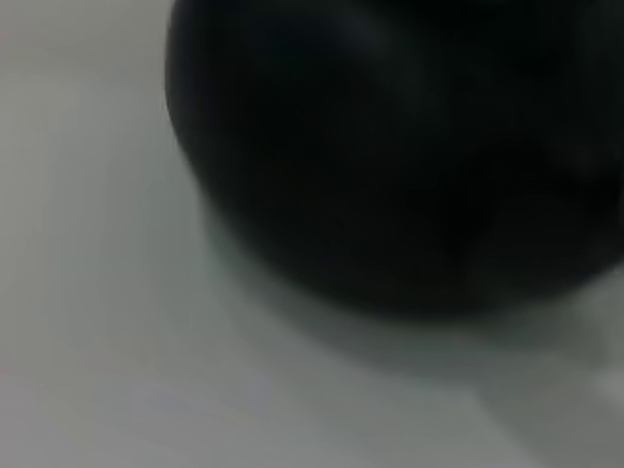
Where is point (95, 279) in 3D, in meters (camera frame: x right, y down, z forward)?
(-0.054, 0.011, 0.297)

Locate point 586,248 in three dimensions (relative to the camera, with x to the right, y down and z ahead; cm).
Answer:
(5.4, 0.3, 22.7)

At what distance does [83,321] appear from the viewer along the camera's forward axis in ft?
0.942

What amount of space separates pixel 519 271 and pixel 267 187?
0.060 metres

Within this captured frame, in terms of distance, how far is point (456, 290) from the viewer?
0.860 ft

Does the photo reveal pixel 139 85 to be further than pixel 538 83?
Yes

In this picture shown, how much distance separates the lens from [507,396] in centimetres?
28.8

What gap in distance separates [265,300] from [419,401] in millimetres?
48

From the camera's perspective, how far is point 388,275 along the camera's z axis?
263mm

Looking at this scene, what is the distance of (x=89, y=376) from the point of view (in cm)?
27.6

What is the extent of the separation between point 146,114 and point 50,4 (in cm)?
6.1

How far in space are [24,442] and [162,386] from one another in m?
0.033

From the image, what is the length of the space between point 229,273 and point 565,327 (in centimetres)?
9.0

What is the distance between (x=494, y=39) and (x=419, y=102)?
2.1 cm

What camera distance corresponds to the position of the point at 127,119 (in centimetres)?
34.3

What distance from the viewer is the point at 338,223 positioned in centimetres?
25.8

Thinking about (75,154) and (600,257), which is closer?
(600,257)

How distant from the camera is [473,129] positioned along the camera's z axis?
24.0cm

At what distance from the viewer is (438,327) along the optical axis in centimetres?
30.1

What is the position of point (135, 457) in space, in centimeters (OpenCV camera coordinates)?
(-3.9, 4.9, 26.2)
